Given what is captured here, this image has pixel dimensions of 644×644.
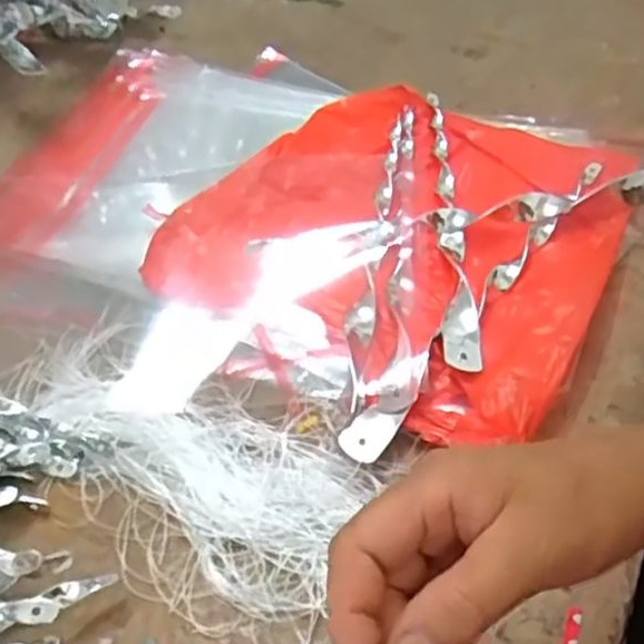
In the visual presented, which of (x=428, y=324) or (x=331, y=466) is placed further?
(x=428, y=324)

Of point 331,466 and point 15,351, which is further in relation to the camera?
point 15,351

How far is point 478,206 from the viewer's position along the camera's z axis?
57.0 cm

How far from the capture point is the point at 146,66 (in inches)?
28.22

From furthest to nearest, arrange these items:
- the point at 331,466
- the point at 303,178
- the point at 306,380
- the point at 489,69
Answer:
1. the point at 489,69
2. the point at 303,178
3. the point at 306,380
4. the point at 331,466

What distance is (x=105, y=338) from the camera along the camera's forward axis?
1.675 ft

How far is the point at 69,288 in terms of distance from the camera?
54.0cm

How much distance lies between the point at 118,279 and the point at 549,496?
374mm

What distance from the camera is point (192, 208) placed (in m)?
0.54

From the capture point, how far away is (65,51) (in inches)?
29.45

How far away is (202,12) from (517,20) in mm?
320

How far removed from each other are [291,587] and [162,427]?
125mm

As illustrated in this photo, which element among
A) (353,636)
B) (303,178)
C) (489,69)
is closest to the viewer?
(353,636)

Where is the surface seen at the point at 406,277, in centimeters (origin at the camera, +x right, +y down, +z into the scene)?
(5.4, -2.8, 48.8)

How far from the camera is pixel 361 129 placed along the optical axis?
61.7cm

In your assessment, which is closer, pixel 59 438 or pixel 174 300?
pixel 59 438

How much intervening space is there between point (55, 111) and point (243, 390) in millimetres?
383

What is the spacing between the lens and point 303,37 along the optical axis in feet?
2.55

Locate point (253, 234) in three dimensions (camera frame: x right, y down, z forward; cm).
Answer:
(-4.8, -6.2, 55.3)

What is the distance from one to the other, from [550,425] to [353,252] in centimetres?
17.4

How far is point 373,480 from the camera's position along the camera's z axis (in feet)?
1.38

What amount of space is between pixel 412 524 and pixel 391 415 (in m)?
0.19

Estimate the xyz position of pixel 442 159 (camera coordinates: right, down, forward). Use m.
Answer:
(0.092, -0.123, 0.580)
